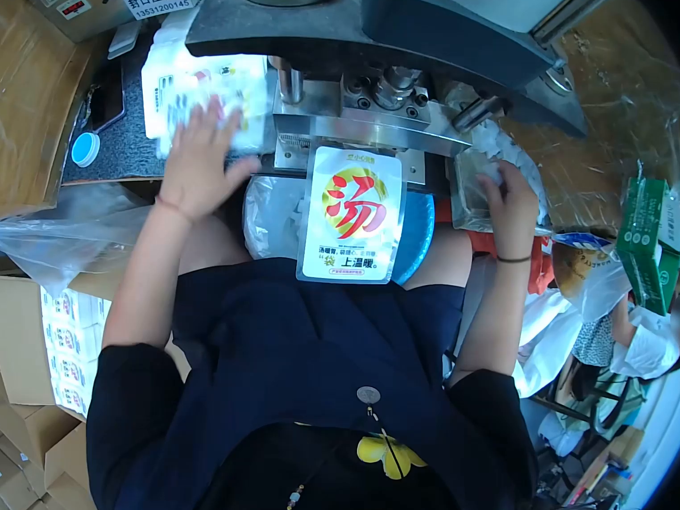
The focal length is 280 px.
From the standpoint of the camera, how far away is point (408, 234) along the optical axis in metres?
0.568

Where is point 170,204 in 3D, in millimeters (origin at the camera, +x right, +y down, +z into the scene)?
(-201, -62, 283)

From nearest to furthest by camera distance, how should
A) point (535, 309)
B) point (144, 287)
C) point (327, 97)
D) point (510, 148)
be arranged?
point (327, 97) → point (144, 287) → point (510, 148) → point (535, 309)

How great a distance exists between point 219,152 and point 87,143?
25.8 cm

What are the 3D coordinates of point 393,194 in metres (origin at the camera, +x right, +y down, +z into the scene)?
(0.068, -0.076, 0.339)

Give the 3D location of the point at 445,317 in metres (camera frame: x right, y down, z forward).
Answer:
(0.214, 0.123, 0.515)

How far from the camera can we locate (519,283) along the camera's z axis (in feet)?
1.108

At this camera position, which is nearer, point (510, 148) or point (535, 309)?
point (510, 148)

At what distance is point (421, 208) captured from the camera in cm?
55.3

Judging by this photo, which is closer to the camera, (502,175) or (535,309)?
(502,175)

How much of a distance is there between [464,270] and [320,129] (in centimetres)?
45.1

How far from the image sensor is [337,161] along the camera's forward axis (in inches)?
12.74

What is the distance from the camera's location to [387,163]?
334 millimetres

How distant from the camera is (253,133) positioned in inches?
13.55

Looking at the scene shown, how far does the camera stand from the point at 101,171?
1.008 feet

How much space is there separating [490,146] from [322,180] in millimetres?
285

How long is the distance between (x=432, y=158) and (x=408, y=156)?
0.178 meters

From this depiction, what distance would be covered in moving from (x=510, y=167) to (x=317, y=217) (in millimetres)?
271

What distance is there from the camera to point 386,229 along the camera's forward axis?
0.348 m

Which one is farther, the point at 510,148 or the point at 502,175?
the point at 510,148

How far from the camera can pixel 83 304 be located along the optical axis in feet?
1.890

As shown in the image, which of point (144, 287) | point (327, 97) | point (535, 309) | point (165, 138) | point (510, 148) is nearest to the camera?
point (327, 97)

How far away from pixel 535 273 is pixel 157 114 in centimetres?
88.1
